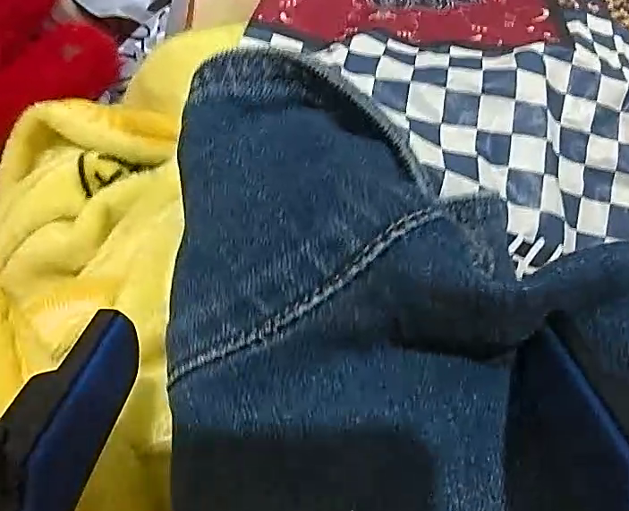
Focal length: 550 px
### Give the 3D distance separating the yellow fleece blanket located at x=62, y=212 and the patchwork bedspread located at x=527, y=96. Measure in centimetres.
Just about 21.3 cm.

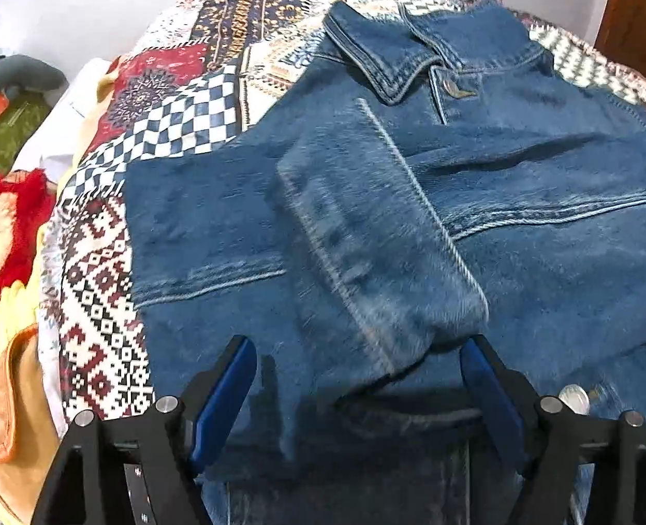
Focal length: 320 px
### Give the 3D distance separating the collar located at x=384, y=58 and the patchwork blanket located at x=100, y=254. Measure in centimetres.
Just about 26.8 cm.

